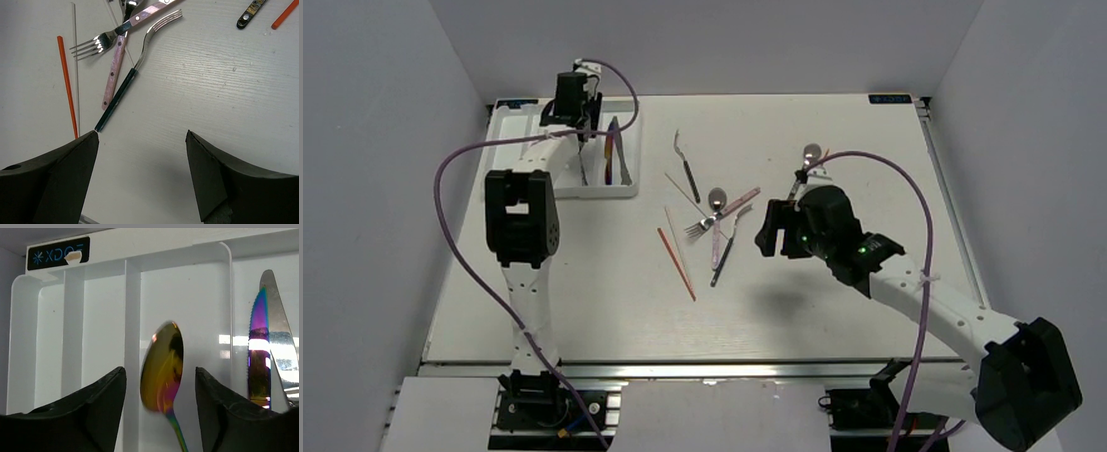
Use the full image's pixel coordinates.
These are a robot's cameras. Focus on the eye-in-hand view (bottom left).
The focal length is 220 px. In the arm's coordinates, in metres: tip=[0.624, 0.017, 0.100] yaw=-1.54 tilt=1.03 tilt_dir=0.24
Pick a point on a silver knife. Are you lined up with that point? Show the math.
Silver knife: at (283, 356)
Spot straight below the gripper: (186, 371)
Gap right in the picture ≈ 0.090 m
Gap up in the picture ≈ 0.013 m
Picture right, in the arm's axes = (cos(yaw), sin(yaw)) = (cos(-1.54), sin(-1.54)) = (0.031, -1.000)
Picture up, in the arm's axes = (-sin(yaw), cos(yaw)) = (1.000, 0.031)
Move = gap right · picture right + gap up · picture up = 0.090 · (0.031, -1.000) + 0.013 · (1.000, 0.031) = (0.016, -0.090) m
Goal = tip + move = (0.624, 0.017) + (0.016, -0.090) = (0.640, -0.073) m
Length of the move = √(0.016² + (-0.090)²) = 0.091 m
Lined up (within 0.02 m)? 0.091 ≥ 0.02, so no
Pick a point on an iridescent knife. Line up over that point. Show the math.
Iridescent knife: at (259, 351)
Spot straight below the gripper: (186, 371)
Gap right in the picture ≈ 0.070 m
Gap up in the picture ≈ 0.019 m
Picture right, in the arm's axes = (cos(yaw), sin(yaw)) = (cos(-1.54), sin(-1.54)) = (0.031, -1.000)
Picture up, in the arm's axes = (-sin(yaw), cos(yaw)) = (1.000, 0.031)
Move = gap right · picture right + gap up · picture up = 0.070 · (0.031, -1.000) + 0.019 · (1.000, 0.031) = (0.021, -0.069) m
Goal = tip + move = (0.624, 0.017) + (0.021, -0.069) = (0.645, -0.052) m
Length of the move = √(0.021² + (-0.069)²) = 0.072 m
Lined up before the move (within 0.02 m)? 0.072 ≥ 0.02, so no
